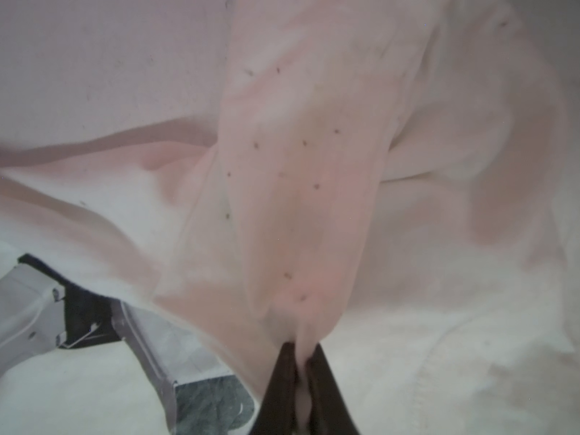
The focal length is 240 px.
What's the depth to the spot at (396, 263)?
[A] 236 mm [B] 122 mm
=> B
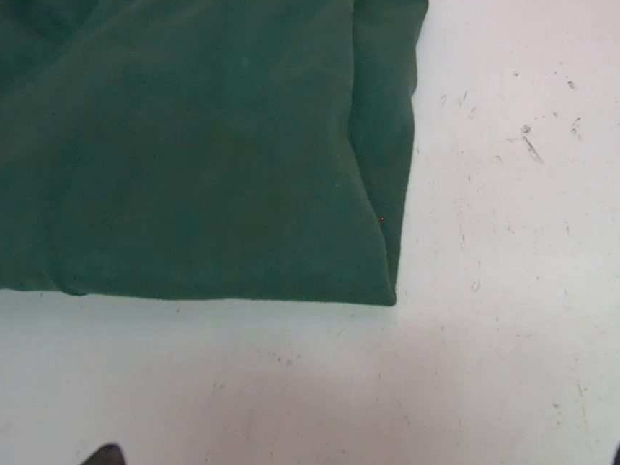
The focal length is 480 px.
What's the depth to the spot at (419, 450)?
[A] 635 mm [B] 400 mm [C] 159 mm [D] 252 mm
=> C
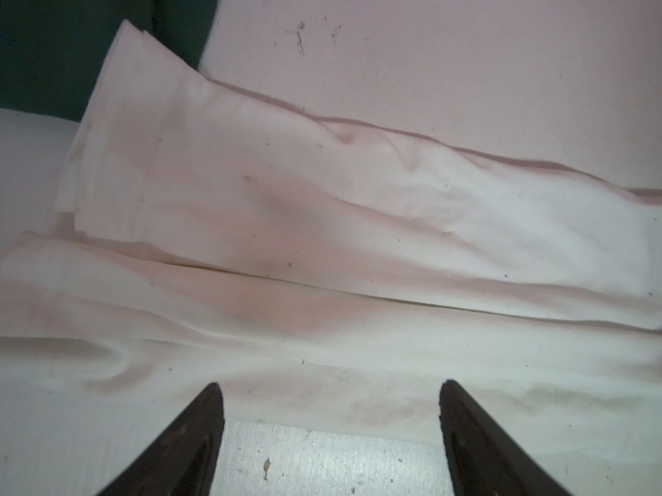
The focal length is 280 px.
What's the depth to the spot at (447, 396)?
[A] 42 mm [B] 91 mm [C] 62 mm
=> B
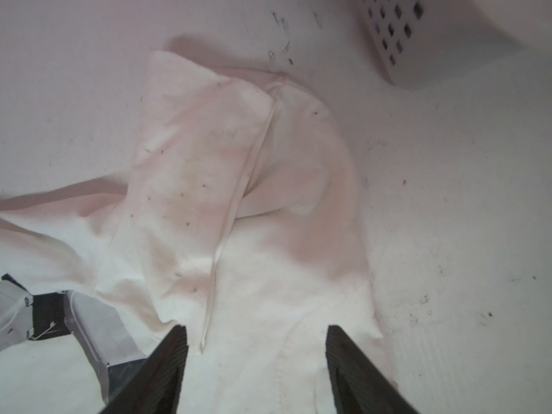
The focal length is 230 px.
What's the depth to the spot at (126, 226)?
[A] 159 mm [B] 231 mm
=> A
